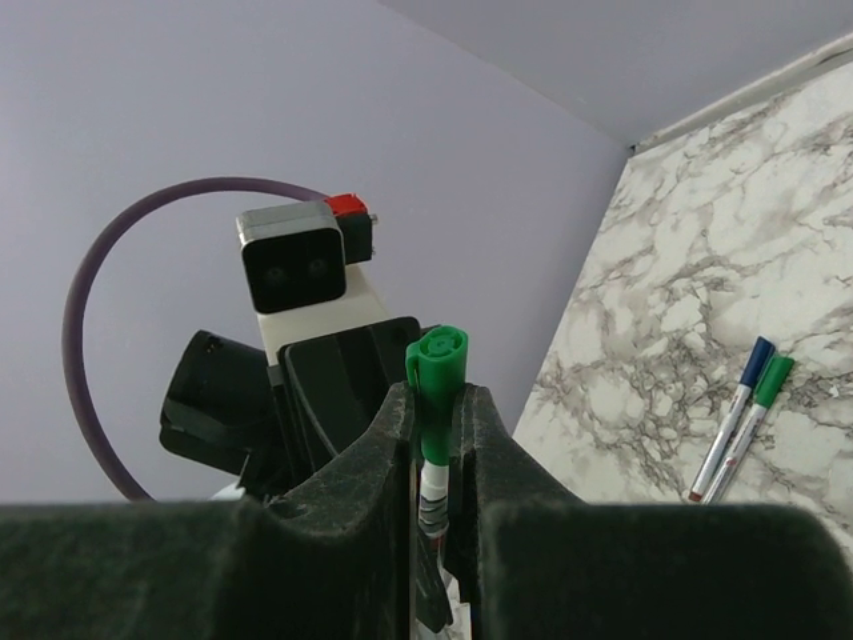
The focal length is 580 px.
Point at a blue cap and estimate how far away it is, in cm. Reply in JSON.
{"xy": [763, 350], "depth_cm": 44.7}
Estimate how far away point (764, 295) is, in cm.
48.6
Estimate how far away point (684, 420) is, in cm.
50.9
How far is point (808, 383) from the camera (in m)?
0.41
